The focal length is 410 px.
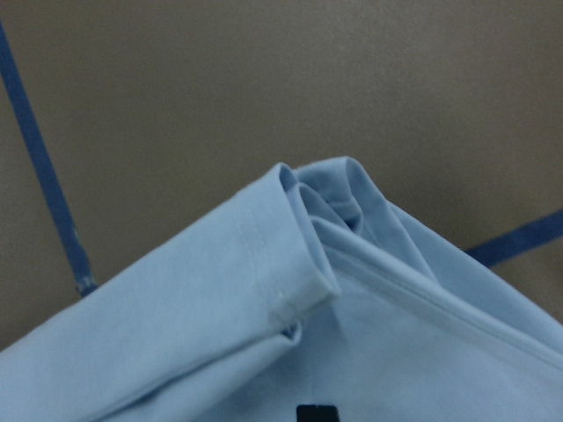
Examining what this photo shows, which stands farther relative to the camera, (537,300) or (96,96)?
(96,96)

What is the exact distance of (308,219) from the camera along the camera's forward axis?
16.0 cm

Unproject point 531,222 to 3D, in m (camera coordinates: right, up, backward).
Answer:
(0.098, -0.005, -0.159)

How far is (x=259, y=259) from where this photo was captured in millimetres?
156

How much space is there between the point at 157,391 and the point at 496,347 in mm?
131

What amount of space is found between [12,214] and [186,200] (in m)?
0.09

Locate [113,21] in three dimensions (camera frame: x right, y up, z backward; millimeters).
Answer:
(-84, 93, -200)

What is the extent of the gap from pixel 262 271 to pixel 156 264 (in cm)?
5.3

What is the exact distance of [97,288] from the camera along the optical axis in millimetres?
187

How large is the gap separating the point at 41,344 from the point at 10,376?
0.02 meters

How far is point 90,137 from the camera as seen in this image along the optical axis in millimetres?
197

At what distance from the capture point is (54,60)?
0.20m

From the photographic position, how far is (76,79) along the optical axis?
20.1cm

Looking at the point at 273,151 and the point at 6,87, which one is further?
the point at 6,87

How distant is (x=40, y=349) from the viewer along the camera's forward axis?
0.593ft

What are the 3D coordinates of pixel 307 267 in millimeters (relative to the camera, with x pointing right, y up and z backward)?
(9, -21, -149)

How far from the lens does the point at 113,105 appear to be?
0.20 metres

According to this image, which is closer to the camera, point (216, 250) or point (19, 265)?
point (216, 250)

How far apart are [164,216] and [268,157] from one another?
5.5cm

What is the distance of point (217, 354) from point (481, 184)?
0.12m

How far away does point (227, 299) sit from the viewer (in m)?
0.16
